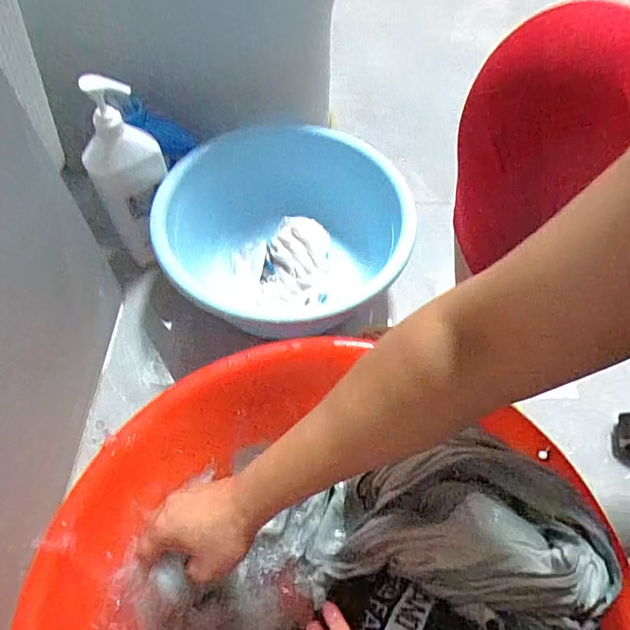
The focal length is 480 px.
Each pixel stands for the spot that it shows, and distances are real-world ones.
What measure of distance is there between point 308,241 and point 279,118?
0.52 m

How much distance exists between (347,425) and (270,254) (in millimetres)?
434

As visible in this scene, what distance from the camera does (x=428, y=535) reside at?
412 mm

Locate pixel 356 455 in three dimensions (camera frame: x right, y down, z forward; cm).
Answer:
(3.0, 10.1, 34.7)

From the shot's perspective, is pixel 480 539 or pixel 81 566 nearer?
pixel 480 539

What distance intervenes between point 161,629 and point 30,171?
0.48 metres

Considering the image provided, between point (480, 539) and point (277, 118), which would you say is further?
point (277, 118)

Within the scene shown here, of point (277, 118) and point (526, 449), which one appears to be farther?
point (277, 118)

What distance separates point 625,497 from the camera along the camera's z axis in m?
0.62

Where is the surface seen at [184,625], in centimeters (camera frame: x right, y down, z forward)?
(-12.6, 29.9, 46.5)

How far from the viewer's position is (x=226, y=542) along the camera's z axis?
14.98 inches

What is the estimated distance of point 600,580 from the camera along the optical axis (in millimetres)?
372

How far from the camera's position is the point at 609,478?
2.060ft

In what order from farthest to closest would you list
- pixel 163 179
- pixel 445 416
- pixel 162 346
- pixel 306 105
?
pixel 306 105 > pixel 162 346 > pixel 163 179 > pixel 445 416

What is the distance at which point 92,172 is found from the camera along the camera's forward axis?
637 millimetres

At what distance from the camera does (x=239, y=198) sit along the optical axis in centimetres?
78.2

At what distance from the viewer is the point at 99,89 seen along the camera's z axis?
0.56 metres

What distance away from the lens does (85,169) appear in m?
0.64

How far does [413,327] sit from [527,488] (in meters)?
0.21

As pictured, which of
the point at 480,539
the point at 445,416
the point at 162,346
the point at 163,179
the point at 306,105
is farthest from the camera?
the point at 306,105

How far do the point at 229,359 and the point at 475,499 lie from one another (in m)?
0.27

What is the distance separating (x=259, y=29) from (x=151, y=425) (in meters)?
0.73

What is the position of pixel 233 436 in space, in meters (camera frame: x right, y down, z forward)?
(-0.092, 0.137, 0.543)
